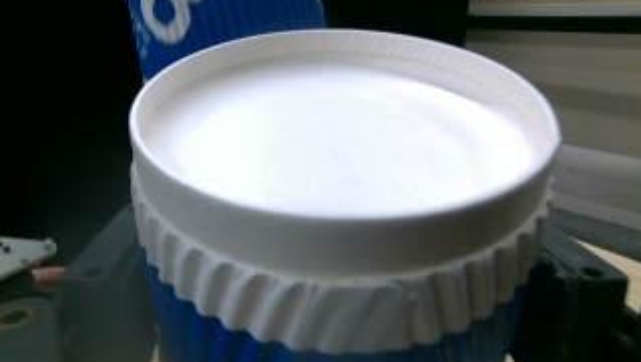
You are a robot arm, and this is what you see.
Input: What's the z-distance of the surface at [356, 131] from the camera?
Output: 0.076 m
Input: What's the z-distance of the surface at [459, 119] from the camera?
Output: 0.080 m
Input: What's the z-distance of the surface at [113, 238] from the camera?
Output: 0.075 m
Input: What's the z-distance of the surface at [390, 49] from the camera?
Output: 0.095 m
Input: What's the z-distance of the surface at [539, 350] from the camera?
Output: 0.081 m
